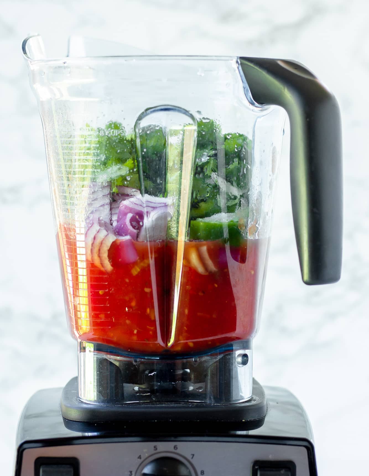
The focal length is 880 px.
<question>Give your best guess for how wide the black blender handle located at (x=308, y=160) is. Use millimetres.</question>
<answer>33 millimetres</answer>
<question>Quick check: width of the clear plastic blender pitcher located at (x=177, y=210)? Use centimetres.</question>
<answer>19.9 centimetres</answer>
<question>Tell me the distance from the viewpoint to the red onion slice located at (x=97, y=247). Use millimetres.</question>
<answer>614 millimetres</answer>
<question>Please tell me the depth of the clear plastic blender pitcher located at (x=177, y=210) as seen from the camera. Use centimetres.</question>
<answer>60.9 centimetres</answer>
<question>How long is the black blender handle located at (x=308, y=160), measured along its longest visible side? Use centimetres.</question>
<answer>14.7 centimetres</answer>
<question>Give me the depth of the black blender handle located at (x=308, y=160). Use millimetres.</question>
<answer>572 millimetres</answer>
